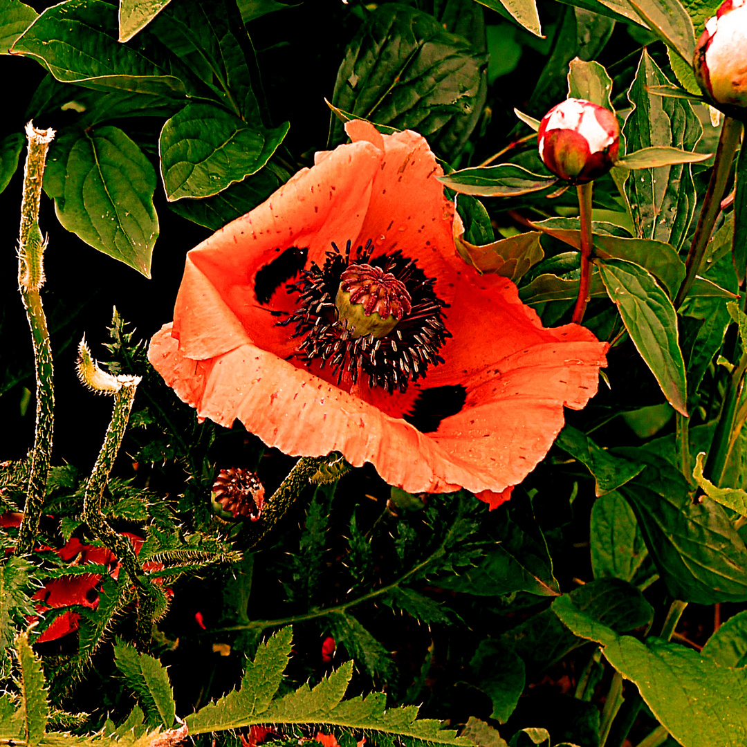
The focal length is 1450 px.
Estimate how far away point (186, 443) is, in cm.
47.2
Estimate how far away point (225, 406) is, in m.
0.397
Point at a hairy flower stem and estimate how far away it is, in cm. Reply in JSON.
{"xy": [39, 330], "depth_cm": 36.4}
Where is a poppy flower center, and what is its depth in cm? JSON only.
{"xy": [367, 317], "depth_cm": 44.4}
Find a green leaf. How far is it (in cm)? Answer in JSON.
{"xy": [659, 182], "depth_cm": 48.1}
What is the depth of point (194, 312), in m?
0.408
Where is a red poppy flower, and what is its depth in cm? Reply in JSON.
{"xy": [358, 360], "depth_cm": 45.7}
